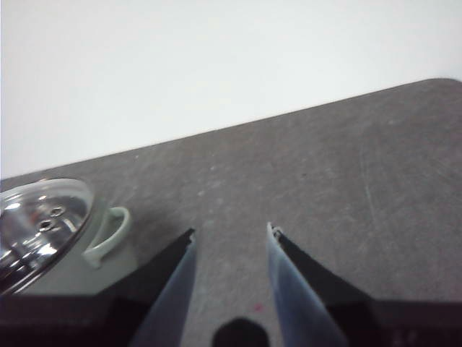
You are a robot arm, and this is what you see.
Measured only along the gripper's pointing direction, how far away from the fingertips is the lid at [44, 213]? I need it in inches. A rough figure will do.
Approx. 10 in
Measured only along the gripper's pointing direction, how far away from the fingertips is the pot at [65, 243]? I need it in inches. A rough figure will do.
Approx. 6 in
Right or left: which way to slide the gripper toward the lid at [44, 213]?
Left
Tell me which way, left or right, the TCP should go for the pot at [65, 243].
Left
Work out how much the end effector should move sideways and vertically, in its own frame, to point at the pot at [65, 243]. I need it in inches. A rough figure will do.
Left by 6 in, down by 4 in
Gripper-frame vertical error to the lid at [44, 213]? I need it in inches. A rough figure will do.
Down by 5 in
